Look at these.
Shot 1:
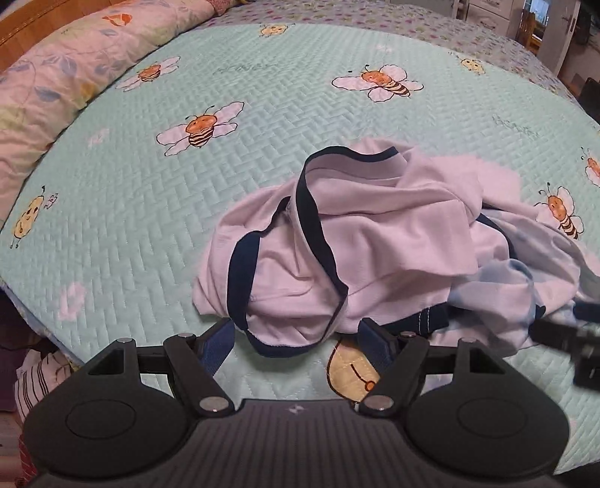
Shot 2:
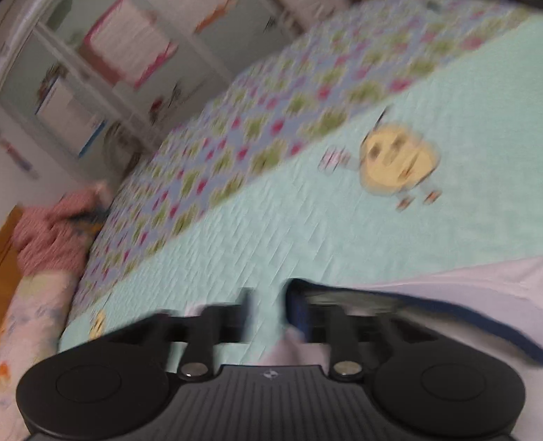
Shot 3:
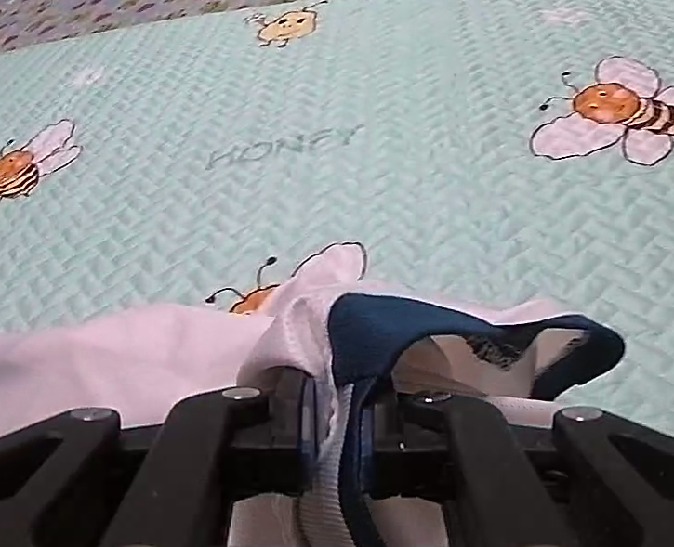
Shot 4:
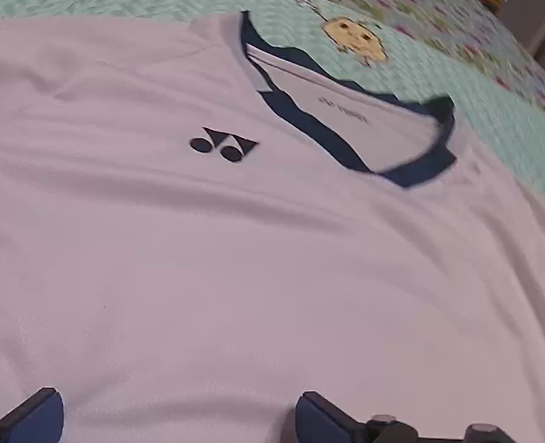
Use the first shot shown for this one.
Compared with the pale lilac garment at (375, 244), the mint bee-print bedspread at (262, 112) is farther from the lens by 208 mm.
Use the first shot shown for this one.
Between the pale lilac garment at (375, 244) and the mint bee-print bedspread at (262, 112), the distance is 314 mm.
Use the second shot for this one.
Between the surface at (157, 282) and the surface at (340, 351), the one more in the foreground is the surface at (340, 351).
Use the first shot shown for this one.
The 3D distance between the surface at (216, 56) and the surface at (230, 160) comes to 431 mm.
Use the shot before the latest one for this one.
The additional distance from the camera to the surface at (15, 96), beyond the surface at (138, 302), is 357 mm.
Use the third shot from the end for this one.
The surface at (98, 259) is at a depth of 709 mm.
